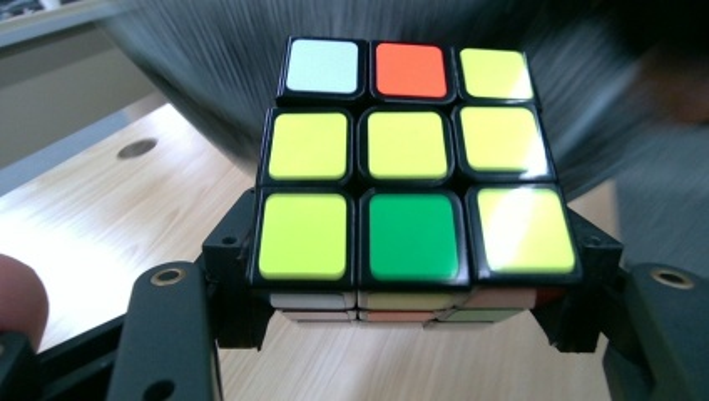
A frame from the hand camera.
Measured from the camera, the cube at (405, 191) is 73 mm away.
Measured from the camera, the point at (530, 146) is 76 mm away.
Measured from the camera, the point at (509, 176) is 73 mm away.
